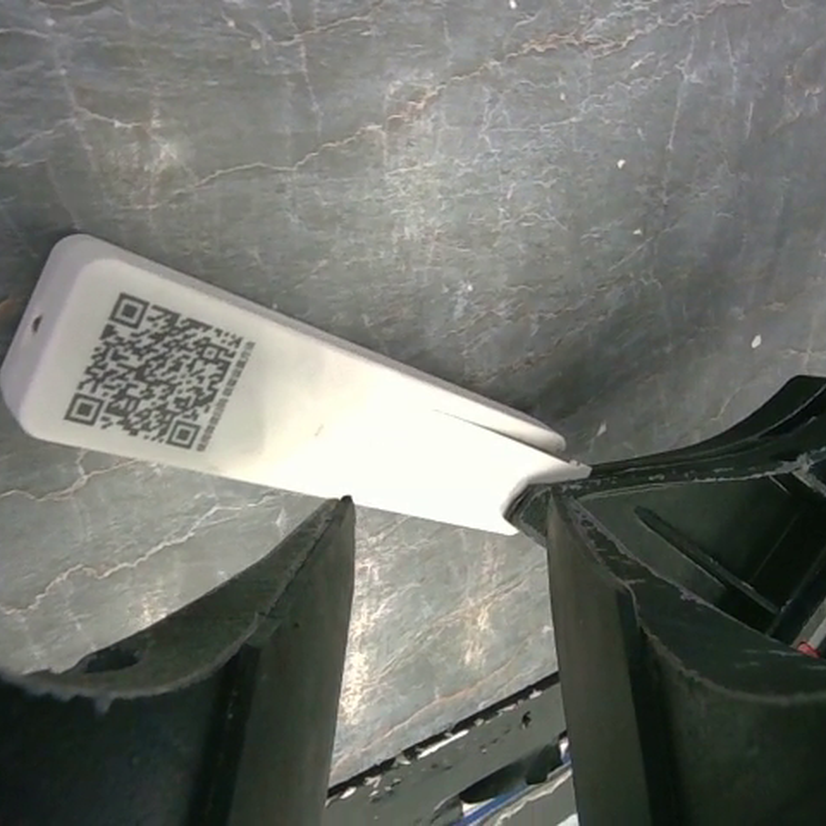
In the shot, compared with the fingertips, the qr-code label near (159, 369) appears higher.
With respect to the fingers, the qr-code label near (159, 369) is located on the left.
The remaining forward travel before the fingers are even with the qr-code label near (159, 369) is 0.5 in.
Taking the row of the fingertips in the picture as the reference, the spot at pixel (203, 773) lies below it.
